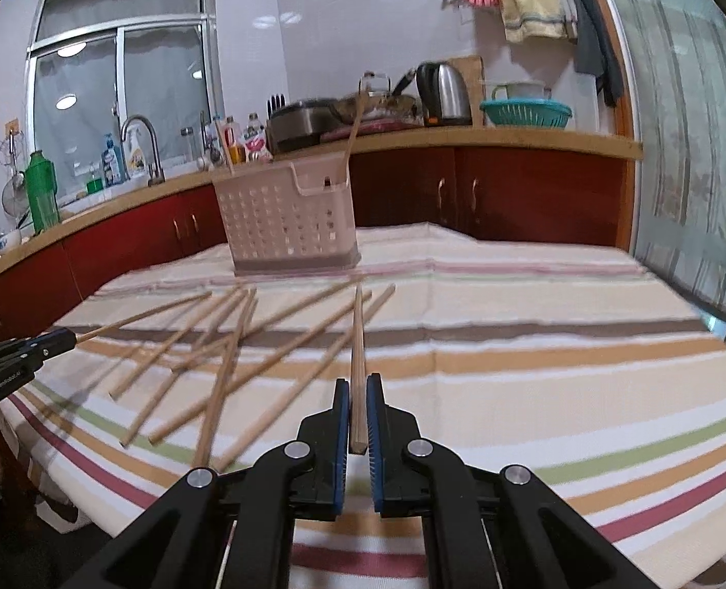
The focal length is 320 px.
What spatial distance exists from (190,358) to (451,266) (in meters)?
0.304

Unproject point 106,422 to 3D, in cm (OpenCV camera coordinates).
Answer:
(-21.0, 10.2, 17.7)

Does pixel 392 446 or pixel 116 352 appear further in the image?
pixel 116 352

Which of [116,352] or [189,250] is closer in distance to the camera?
[116,352]

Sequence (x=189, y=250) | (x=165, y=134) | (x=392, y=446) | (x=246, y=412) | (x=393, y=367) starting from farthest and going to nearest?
(x=165, y=134), (x=189, y=250), (x=393, y=367), (x=246, y=412), (x=392, y=446)

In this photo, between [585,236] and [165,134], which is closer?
[585,236]

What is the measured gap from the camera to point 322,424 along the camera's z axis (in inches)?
3.31

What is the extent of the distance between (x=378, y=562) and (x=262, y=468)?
0.084m

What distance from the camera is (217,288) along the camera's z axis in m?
0.406

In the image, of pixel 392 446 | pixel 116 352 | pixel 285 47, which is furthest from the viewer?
pixel 285 47

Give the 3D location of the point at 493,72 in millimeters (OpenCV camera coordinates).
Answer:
(507, -869, 916)

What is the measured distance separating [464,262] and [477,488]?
0.344 meters

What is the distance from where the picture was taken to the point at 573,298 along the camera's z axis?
0.272 m

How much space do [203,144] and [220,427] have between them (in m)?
1.564

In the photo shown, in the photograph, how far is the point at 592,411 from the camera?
0.487 ft

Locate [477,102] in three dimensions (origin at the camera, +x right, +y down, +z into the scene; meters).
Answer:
(0.435, -0.729, 0.971)

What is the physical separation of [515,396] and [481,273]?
197mm

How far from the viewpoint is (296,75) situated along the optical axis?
1548 mm

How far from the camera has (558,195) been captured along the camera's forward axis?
1.746ft

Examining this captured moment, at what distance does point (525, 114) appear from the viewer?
716 millimetres

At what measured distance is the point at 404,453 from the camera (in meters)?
0.070

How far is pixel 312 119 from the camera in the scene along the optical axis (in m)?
1.114

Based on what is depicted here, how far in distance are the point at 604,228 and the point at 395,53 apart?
120.7 cm
